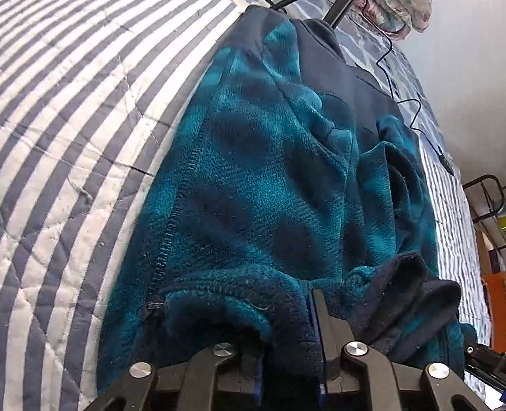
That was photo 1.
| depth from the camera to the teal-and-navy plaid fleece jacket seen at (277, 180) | 16.5 centimeters |
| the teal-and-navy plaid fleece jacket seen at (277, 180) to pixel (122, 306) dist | 11.2 centimeters |
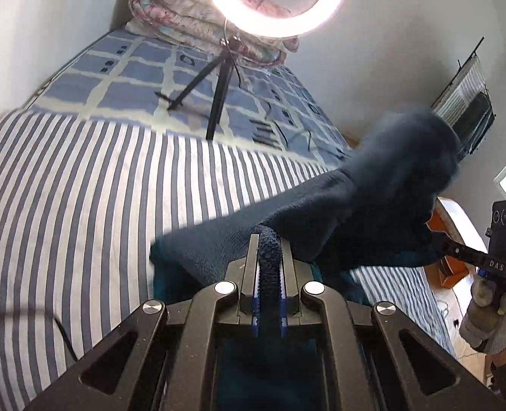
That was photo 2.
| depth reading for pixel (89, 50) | 42.3 centimeters |
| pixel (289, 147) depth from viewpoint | 57.7 centimeters |
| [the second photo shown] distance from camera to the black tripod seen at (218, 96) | 39.0 centimeters |
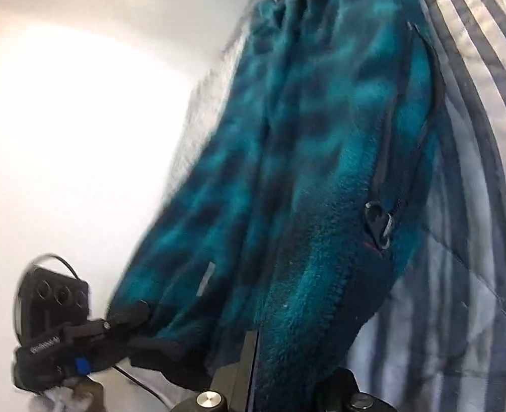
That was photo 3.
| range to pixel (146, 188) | 69.3 centimeters |
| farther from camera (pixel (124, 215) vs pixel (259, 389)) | Pixel (124, 215) |
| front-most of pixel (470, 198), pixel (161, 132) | Pixel (470, 198) |
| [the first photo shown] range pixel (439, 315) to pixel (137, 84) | 25.9 centimeters |
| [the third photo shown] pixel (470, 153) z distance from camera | 13.1 centimeters |
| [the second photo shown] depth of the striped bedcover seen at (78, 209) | 22.9 centimeters |
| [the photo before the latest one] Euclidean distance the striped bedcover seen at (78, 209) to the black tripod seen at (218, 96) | 30.2 centimeters |
